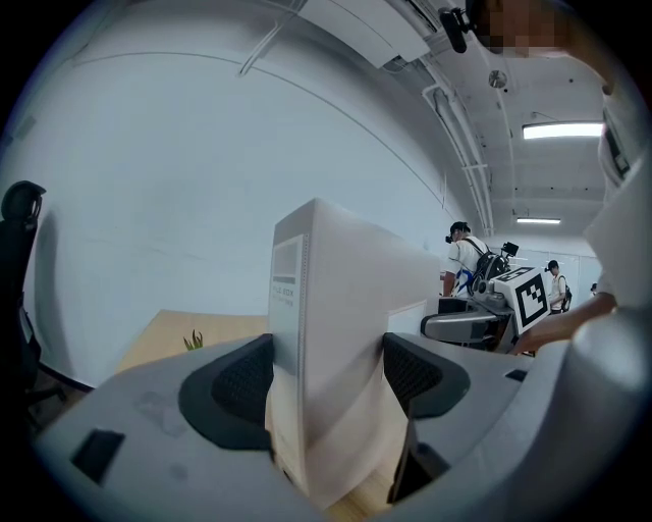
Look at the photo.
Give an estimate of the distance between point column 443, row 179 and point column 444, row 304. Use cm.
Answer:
270.8
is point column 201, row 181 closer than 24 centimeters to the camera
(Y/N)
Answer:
N
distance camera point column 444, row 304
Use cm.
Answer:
22.3
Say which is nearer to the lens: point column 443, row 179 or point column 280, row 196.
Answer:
point column 280, row 196
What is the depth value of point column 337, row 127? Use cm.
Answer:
84.8
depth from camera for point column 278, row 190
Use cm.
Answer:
69.9
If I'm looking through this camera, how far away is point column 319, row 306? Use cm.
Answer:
6.4
